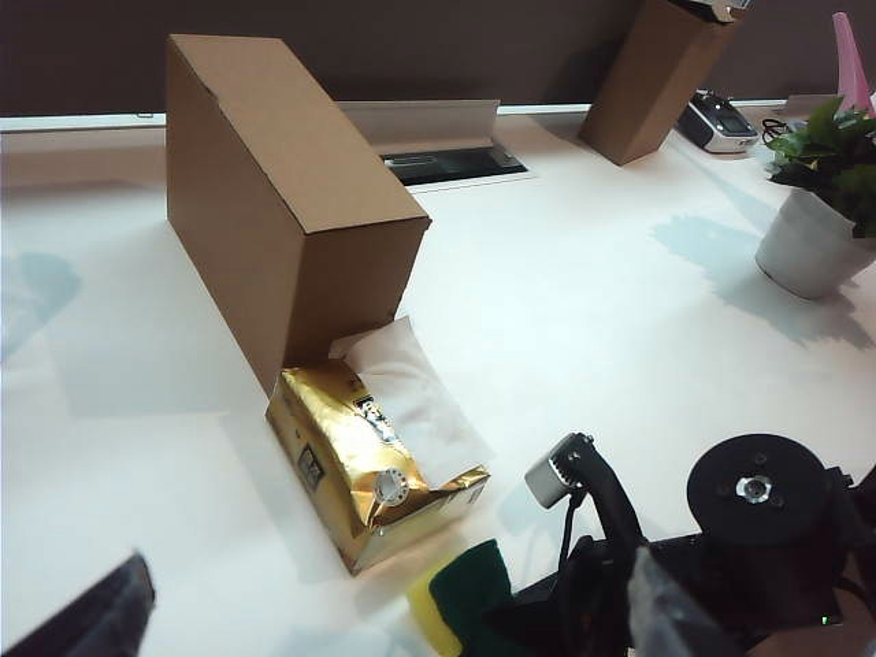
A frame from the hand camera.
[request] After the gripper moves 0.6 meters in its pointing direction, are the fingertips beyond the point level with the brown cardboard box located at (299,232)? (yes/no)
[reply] Yes
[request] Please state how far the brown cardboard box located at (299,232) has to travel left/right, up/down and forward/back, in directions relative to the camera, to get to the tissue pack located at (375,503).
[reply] Right: 0.04 meters; down: 0.16 meters; forward: 0.02 meters
